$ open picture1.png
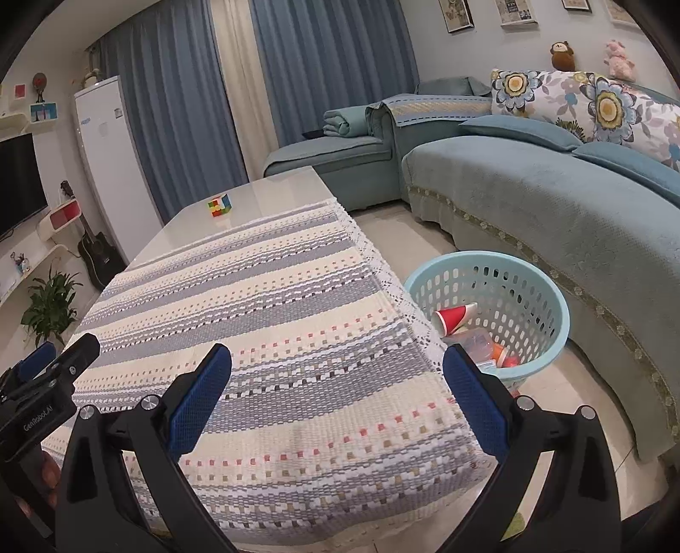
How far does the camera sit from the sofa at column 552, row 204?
18.2 in
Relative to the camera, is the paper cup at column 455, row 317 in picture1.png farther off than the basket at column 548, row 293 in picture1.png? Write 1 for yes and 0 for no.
1
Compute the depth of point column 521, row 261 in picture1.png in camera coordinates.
15.1 in
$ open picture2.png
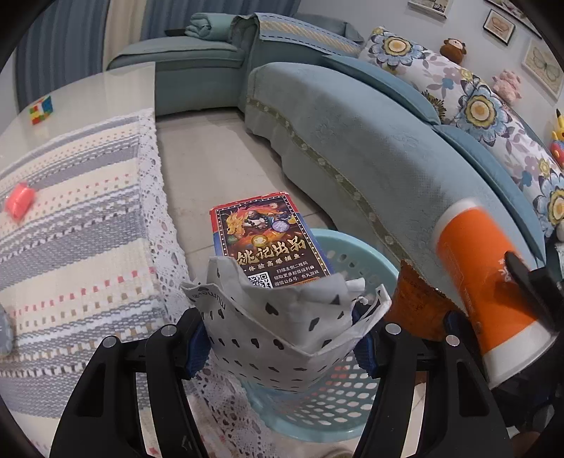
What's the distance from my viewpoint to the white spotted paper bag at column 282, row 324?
2.8 in
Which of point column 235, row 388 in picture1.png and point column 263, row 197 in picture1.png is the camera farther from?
point column 263, row 197 in picture1.png
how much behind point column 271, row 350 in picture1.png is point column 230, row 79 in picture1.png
56.3 in
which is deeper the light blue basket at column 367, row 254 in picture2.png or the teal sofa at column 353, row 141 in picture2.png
the teal sofa
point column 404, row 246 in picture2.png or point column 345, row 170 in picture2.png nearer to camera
point column 404, row 246 in picture2.png
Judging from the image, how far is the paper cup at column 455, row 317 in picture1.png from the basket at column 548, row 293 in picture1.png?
6.9 in
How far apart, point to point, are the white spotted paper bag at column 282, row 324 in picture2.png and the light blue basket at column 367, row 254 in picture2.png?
10.2 in
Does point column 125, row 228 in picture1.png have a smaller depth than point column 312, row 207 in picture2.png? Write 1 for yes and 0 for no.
0
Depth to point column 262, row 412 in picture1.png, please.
7.7 in
